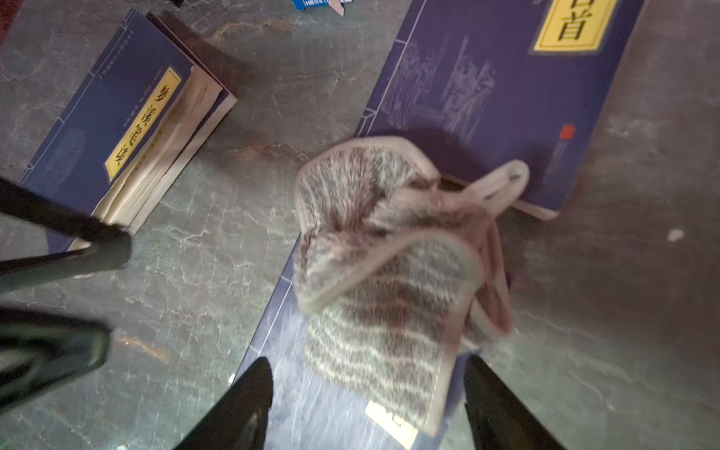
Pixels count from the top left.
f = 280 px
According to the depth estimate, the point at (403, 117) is 0.184 m from the camera.
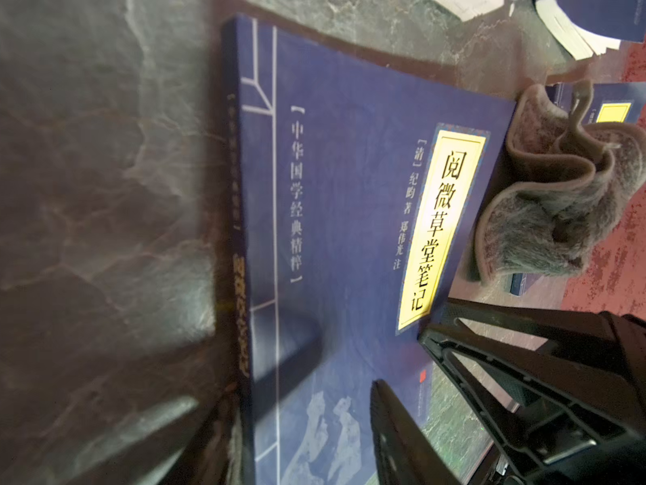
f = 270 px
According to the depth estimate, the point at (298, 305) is 0.095 m from the camera.
